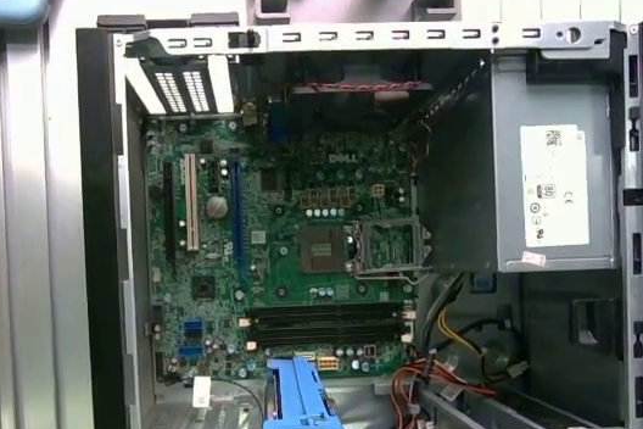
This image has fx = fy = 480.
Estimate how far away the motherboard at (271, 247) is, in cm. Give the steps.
Physical size ≈ 24.5 cm
Endpoints: (150, 252), (421, 243)
Size in the image = √((421 - 150)² + (252 - 243)²) = 271 px
Depth = focal length × physical size / size in the image = 480 × 24.5 / 271 = 43.4 cm
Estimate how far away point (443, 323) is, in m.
0.42
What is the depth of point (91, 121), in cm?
28.5
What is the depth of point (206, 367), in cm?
44.6
